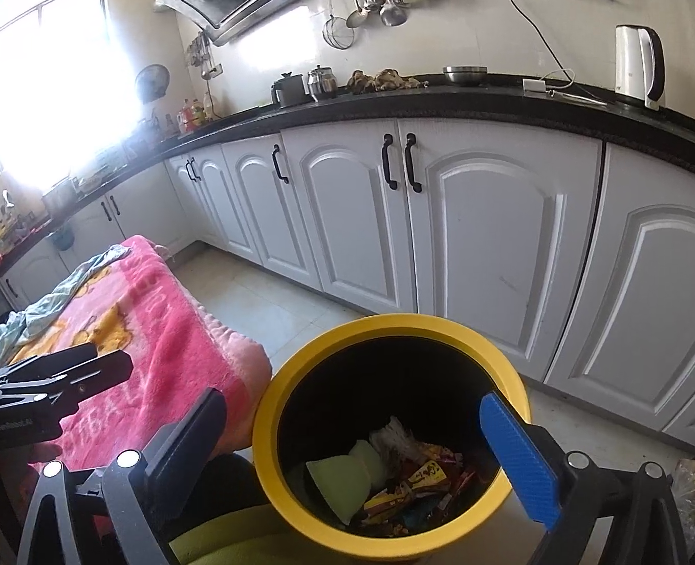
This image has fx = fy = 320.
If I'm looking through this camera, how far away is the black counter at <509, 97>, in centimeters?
That's 37.7 centimeters.
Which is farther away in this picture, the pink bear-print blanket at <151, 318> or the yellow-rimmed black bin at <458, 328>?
It's the pink bear-print blanket.
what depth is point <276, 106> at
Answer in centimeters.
Looks like 147.9 centimeters.
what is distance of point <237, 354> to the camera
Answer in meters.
I'd say 0.310 meters.
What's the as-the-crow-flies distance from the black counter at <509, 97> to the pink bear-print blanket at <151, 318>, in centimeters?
Somewhere around 63.9 centimeters.
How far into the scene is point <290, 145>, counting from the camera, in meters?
Somewhere near 0.816 meters.
